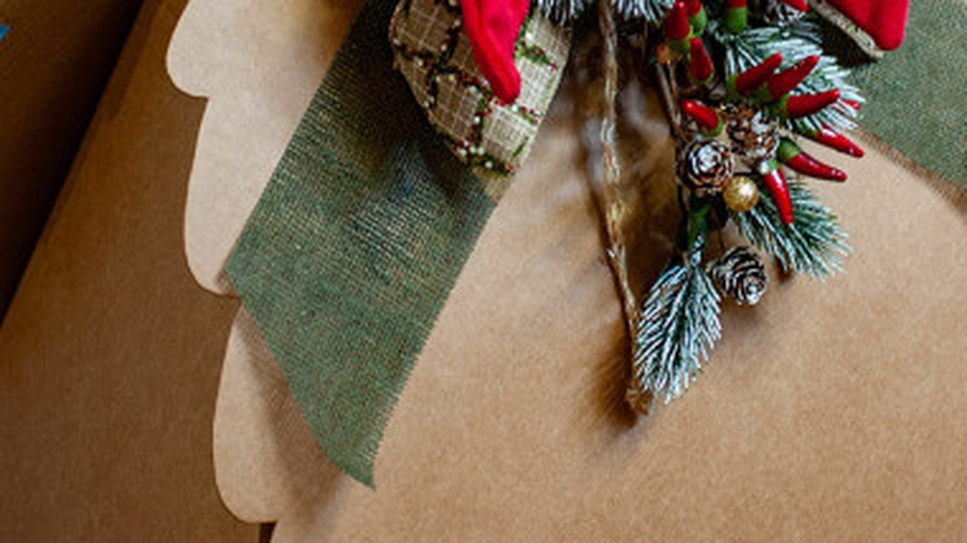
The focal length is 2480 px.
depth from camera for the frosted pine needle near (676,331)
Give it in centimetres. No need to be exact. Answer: 95 cm.
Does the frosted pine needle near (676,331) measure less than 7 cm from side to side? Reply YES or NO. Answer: YES
